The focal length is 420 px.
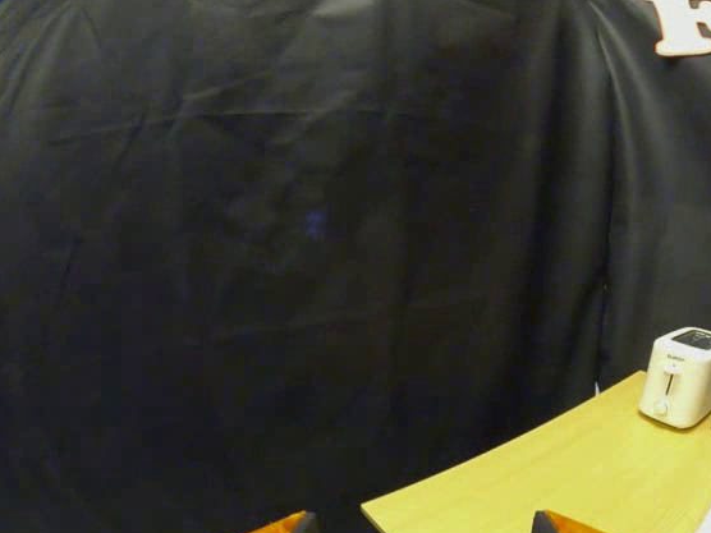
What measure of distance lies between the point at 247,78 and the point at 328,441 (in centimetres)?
66.0

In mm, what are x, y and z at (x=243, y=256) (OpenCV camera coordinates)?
(-156, -21, 558)

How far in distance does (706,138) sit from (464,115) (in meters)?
0.559

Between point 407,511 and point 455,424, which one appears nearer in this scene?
point 407,511

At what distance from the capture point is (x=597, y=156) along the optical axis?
806mm

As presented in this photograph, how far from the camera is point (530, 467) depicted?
452mm

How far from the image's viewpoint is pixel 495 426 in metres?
0.763

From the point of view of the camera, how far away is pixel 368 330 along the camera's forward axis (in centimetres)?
63.6

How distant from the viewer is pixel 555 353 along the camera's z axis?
83.9cm

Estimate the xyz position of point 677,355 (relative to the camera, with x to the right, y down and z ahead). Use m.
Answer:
(0.521, 0.142, 0.500)

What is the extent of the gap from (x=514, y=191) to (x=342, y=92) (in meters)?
0.378

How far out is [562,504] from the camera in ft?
1.202

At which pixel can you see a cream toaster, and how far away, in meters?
(687, 377), 0.477 meters

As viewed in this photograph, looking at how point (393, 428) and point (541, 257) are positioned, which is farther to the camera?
point (541, 257)

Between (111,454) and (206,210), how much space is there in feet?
1.464

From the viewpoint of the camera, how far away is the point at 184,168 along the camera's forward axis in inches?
20.35

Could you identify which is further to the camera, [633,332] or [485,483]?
[633,332]

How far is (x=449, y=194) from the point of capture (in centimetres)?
68.2
